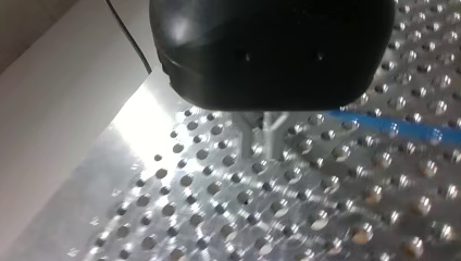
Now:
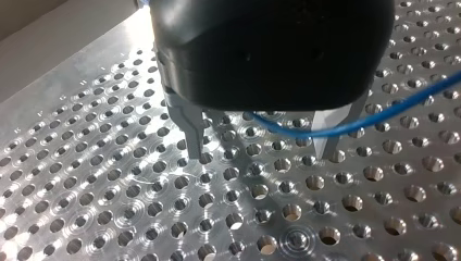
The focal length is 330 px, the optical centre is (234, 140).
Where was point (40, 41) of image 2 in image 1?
out of view
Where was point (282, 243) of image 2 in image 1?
out of view
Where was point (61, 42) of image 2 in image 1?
[14, 112]
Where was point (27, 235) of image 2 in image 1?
out of view
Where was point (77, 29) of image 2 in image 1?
[28, 94]
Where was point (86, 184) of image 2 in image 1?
out of view
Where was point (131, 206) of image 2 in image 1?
out of view
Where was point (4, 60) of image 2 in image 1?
out of view
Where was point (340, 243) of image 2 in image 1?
out of view
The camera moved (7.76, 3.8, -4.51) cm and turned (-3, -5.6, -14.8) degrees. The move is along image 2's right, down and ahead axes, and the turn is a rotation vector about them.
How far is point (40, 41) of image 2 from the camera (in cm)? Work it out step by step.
In image 1: out of view, so can't triangulate
Estimated depth ≈ 189.9 cm
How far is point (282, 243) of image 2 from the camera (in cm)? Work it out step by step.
In image 1: out of view, so can't triangulate
Estimated depth ≈ 15.1 cm
